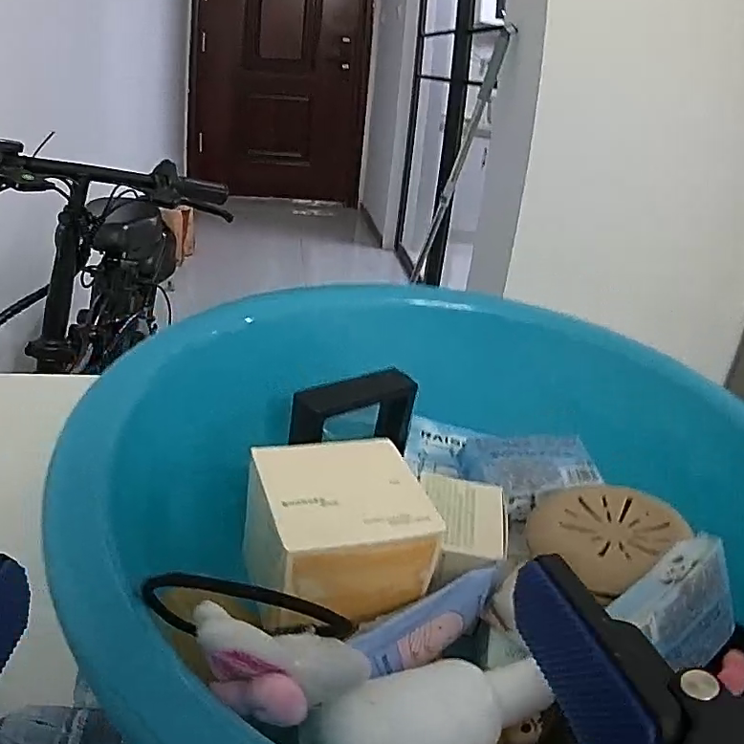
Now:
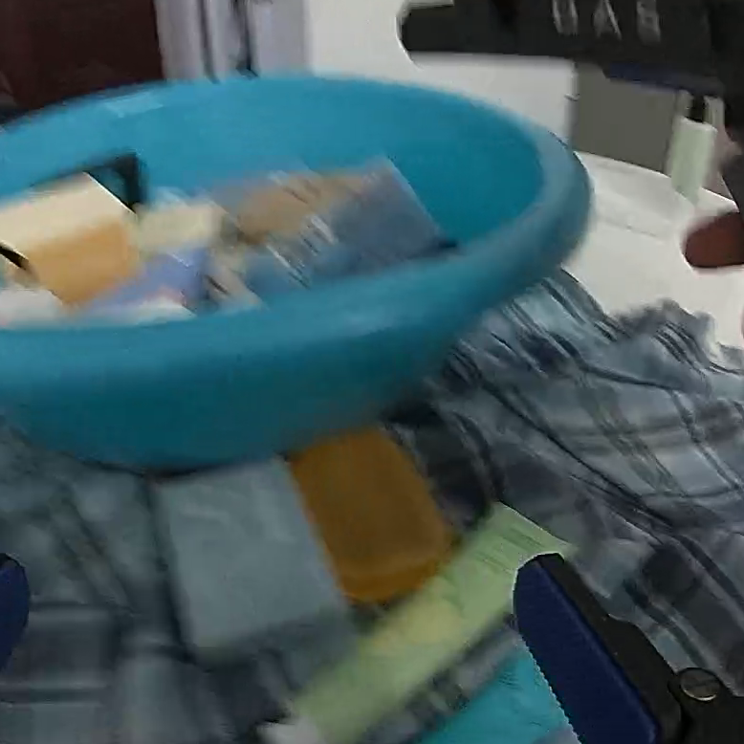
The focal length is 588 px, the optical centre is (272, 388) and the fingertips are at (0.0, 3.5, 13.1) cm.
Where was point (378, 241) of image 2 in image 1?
[691, 642]
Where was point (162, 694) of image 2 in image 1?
out of view
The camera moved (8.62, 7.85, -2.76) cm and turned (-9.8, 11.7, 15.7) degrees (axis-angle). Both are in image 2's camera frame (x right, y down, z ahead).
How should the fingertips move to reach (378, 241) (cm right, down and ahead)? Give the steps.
Match in image 1: (691, 642)
Lens distortion: too large to triangulate
Depth ≈ 22.1 cm
Right of the camera ≈ 4.1 cm
Down from the camera ≈ -5.7 cm
Offset = (right, down, depth) − fingertips = (4.1, -5.7, 22.1) − (0.0, 3.5, 13.1) = (4.1, -9.2, 9.0) cm
Is that point where the fingertips would close? no
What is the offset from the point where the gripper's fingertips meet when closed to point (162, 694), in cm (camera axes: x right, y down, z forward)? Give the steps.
Match in image 1: out of view, so can't triangulate
Depth ≈ 15.3 cm
Right of the camera ≈ -3.2 cm
Down from the camera ≈ 8.9 cm
Offset = (right, down, depth) − fingertips = (-3.2, 8.9, 15.3) − (0.0, 3.5, 13.1) = (-3.2, 5.4, 2.2) cm
Is that point where the fingertips would close? no
